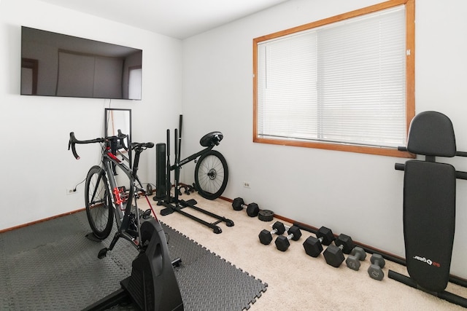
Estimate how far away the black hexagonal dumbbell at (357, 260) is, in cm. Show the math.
Edges: (361, 247), (349, 268)
Actual span ≈ 22.1 cm
Apparent span = √((361 − 349)² + (268 − 247)²) = 24 px
Focal length ≈ 240 px
Distance from the camera = focal length × actual span / apparent span = 240 × 22.1 / 24 = 221.0 cm
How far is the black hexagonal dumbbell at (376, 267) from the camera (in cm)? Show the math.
Edges: (376, 253), (376, 280)
Actual span ≈ 22.9 cm
Apparent span = 280 − 253 = 27 px
Distance from the camera = focal length × actual span / apparent span = 240 × 22.9 / 27 = 203.6 cm
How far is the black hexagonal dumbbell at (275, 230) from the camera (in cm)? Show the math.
Edges: (259, 241), (284, 224)
Actual span ≈ 32.9 cm
Apparent span = √((284 − 259)² + (241 − 224)²) = 30 px
Distance from the camera = focal length × actual span / apparent span = 240 × 32.9 / 30 = 263.2 cm
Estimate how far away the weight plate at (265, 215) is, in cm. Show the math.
Edges: (257, 215), (274, 215)
Actual span ≈ 21.7 cm
Apparent span = 274 − 257 = 17 px
Distance from the camera = focal length × actual span / apparent span = 240 × 21.7 / 17 = 306.4 cm
